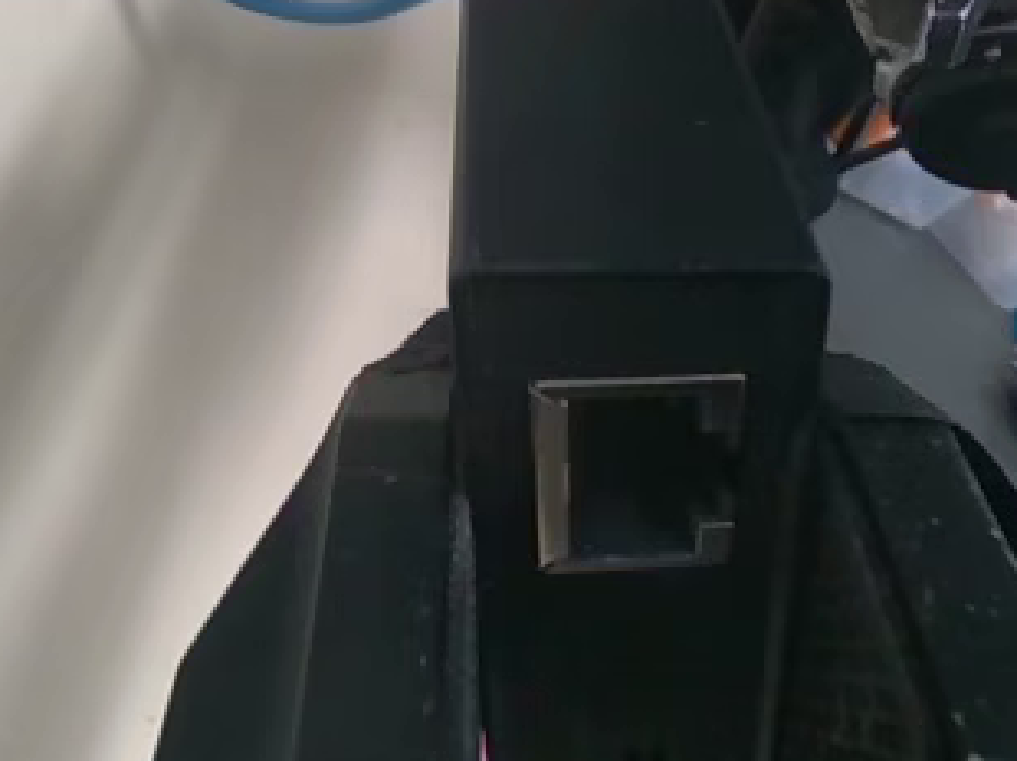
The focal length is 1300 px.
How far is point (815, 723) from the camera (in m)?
0.08
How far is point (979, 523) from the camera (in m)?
0.07
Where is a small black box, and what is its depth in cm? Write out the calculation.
Location: (638, 270)
Endpoints: (457, 429), (805, 429)
Apparent size = 805 − 457 = 348 px
Physical size ≈ 2.0 cm
Distance = focal length × physical size ÷ apparent size = 1300 × 2.0 ÷ 348 = 7.5 cm
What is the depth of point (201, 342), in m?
0.27
